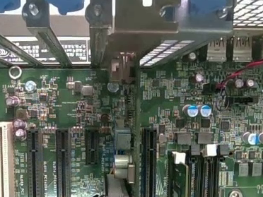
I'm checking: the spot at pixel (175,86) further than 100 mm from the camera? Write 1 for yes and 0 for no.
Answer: 1
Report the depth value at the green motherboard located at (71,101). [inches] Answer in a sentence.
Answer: The camera is separated from the green motherboard located at (71,101) by 7.7 in.
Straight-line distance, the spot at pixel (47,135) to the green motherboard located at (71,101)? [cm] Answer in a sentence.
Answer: As the crow flies, the spot at pixel (47,135) to the green motherboard located at (71,101) is 3.0 cm.
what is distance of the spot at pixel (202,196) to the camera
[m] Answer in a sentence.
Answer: From the viewpoint of this photo, the spot at pixel (202,196) is 0.207 m away.
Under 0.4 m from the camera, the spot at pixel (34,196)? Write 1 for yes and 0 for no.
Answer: 1
